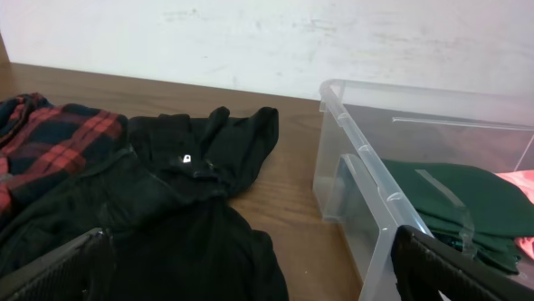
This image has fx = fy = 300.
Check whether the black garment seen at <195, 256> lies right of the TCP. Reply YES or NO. NO
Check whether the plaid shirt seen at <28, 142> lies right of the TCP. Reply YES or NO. NO
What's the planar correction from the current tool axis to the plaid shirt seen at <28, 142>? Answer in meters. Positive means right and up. [-0.243, -0.075]
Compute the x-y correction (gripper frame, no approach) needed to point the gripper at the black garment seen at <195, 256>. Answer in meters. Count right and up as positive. [-0.037, -0.101]
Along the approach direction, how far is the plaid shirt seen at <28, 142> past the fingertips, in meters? 0.218
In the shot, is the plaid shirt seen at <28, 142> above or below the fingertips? above
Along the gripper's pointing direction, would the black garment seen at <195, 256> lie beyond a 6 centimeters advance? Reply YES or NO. YES
